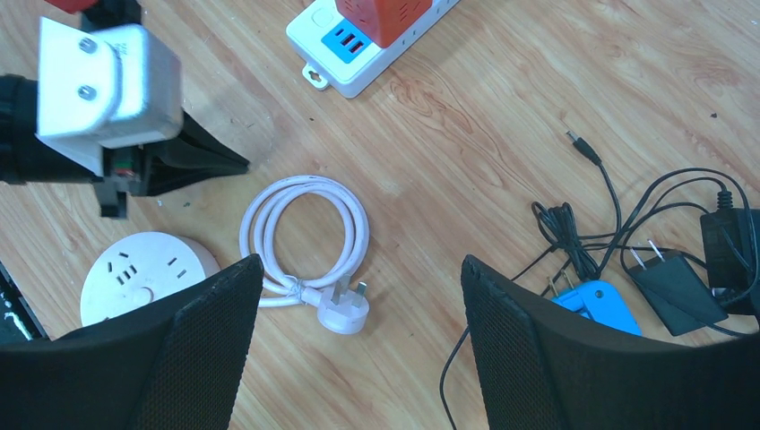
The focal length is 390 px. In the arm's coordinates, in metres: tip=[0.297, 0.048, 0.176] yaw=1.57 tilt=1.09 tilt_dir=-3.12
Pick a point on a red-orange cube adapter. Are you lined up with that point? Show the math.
Red-orange cube adapter: at (384, 18)
Where the gripper would land if it went straight down: (376, 282)
Offset right in the image ≈ 0.008 m
Offset up in the image ≈ 0.185 m
Image right, in the arm's axes = (cos(yaw), sin(yaw)) = (cos(1.57), sin(1.57)) = (0.001, 1.000)
Image up, in the arm's axes = (-sin(yaw), cos(yaw)) = (-1.000, 0.001)
Move = offset right × image right + offset up × image up = 0.008 × (0.001, 1.000) + 0.185 × (-1.000, 0.001) = (-0.185, 0.008) m
Goal = tip + move = (0.297, 0.048) + (-0.185, 0.008) = (0.112, 0.056) m
Distance to move = √((-0.185)² + 0.008²) = 0.185 m
Lined up (within 0.02 m)? 0.185 ≥ 0.02, so no
